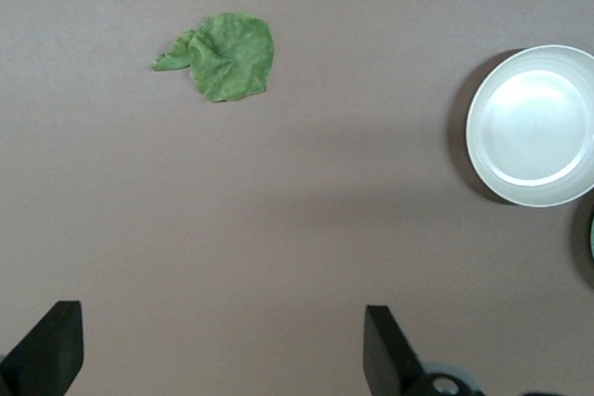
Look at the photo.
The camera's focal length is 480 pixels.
Input: How much is the width of the green lettuce leaf @ (227, 53)? Answer in cm.
Output: 11
Input: Depth of the green lettuce leaf @ (227, 53) from the viewer? Answer in cm.
Output: 57
Input: Between the green lettuce leaf @ (227, 53) and the plate @ (548, 111), how far is it? Answer in cm.
Output: 40
